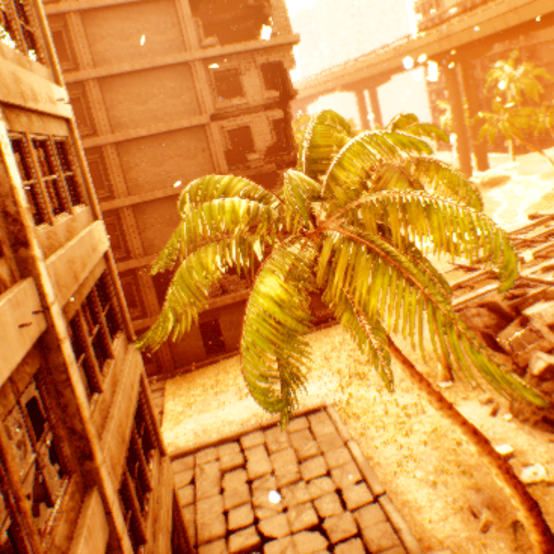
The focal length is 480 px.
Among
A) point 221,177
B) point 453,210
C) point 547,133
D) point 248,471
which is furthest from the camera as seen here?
point 547,133

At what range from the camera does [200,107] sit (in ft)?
76.7

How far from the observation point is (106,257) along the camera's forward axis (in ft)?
37.3

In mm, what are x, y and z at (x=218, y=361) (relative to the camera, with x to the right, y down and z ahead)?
(-3006, 4156, 26647)

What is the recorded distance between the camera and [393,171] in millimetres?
17369

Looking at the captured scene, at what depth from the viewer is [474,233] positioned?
10.1m

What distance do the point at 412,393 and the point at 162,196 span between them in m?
14.5

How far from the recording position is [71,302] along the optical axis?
8.16 m

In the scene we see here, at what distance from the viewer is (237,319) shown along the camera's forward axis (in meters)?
26.7

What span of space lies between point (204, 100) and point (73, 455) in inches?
771

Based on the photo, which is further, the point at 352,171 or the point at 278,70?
the point at 278,70

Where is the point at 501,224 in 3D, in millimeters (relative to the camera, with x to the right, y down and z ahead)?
(22043, -5371, 45964)

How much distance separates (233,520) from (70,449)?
9809 mm

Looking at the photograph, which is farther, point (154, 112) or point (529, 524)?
point (154, 112)

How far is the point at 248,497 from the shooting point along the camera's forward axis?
15966mm

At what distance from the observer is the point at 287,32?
23.1 meters

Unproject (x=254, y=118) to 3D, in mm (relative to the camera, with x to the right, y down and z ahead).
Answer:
(-1140, -8269, 23967)

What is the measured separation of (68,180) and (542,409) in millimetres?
15030

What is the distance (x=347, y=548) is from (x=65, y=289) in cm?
1015

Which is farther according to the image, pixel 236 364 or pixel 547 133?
pixel 547 133

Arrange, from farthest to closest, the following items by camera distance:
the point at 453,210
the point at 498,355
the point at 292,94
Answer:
the point at 292,94 → the point at 498,355 → the point at 453,210

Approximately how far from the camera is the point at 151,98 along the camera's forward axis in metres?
22.9

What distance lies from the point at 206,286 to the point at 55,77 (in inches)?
222
